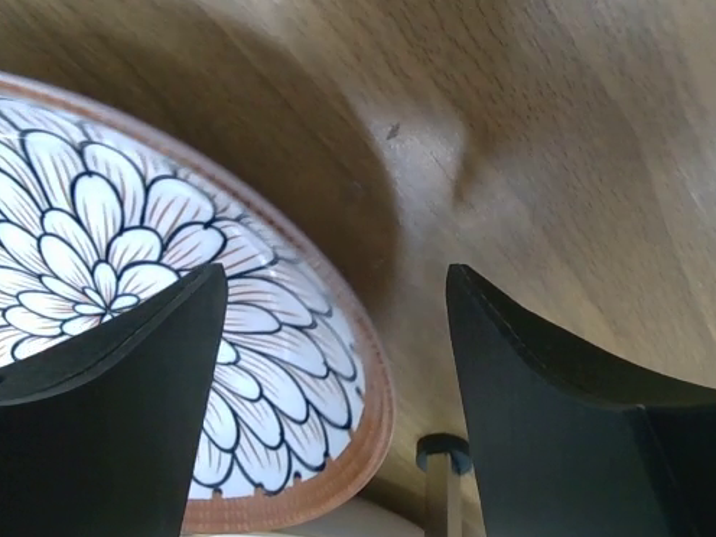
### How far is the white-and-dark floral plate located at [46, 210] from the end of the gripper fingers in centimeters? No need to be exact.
9

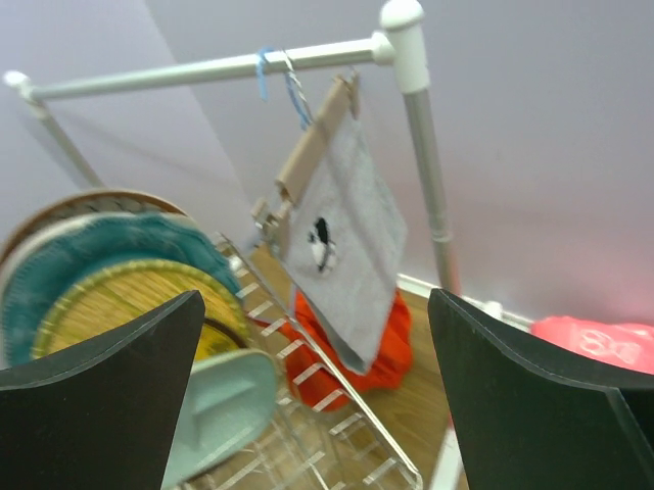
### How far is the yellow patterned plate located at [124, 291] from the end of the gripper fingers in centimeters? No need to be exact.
27

